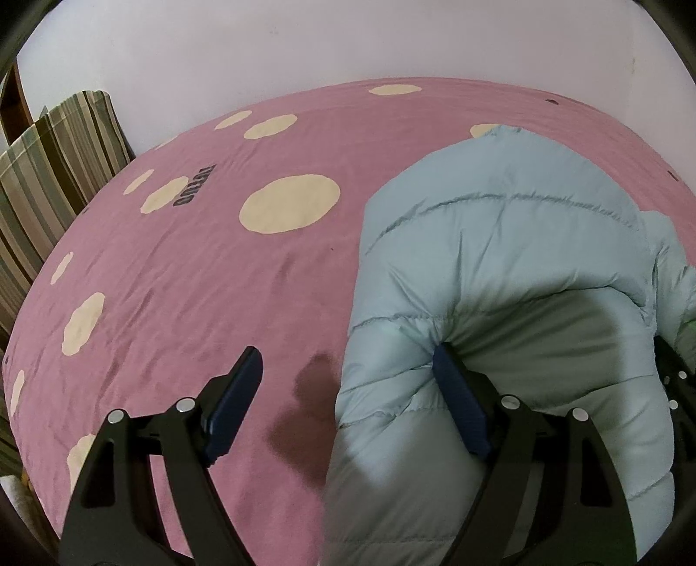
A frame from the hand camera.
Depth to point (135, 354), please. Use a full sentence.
In camera coordinates, point (135, 354) has a depth of 15.4 cm.
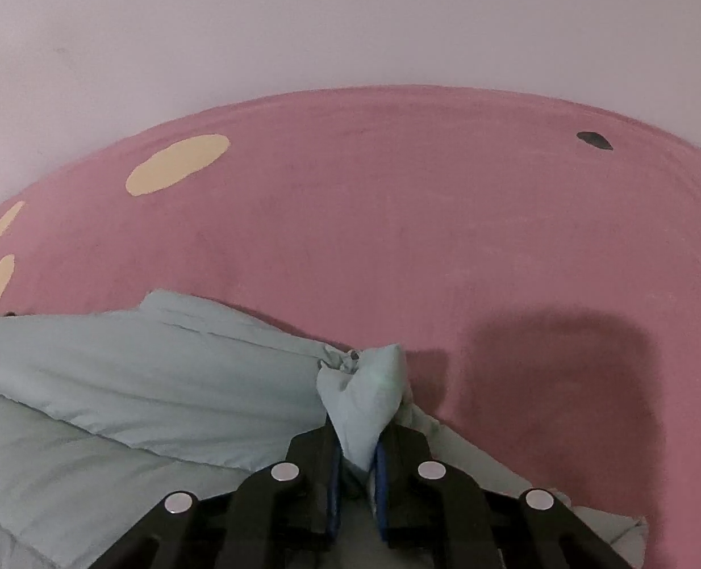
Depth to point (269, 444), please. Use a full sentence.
In camera coordinates, point (269, 444) has a depth of 10.7 cm.
